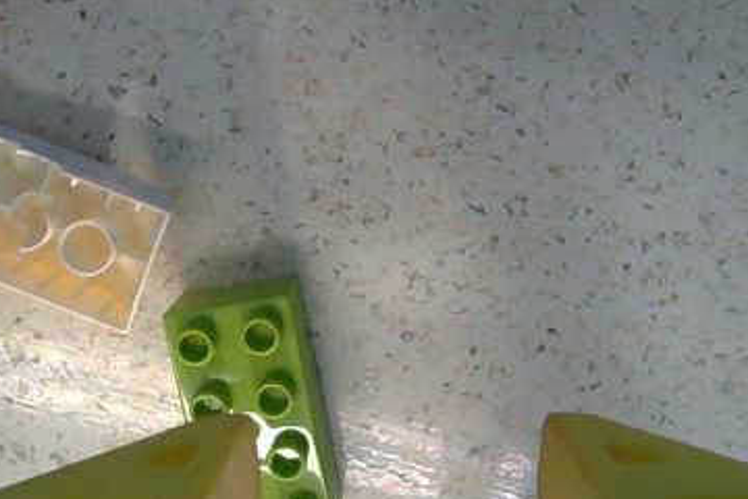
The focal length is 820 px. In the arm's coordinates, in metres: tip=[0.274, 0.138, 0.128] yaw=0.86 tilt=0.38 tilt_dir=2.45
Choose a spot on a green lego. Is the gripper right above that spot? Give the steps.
Green lego: pixel (242, 348)
Going straight down, the gripper lands at: (398, 250)
Offset right in the picture ≈ -0.038 m
Offset up in the picture ≈ -0.019 m
Picture right, in the arm's axes = (cos(yaw), sin(yaw)) = (cos(0.86), sin(0.86)) = (0.652, 0.758)
Picture up, in the arm's axes = (-sin(yaw), cos(yaw)) = (-0.758, 0.652)
Move = offset right × picture right + offset up × picture up = -0.038 × (0.652, 0.758) + (-0.019) × (-0.758, 0.652) = (-0.010, -0.041) m
Goal = tip + move = (0.274, 0.138) + (-0.010, -0.041) = (0.264, 0.097) m
Length of the move = √((-0.010)² + (-0.041)²) = 0.042 m
Lined up (within 0.02 m)? 0.042 ≥ 0.02, so no
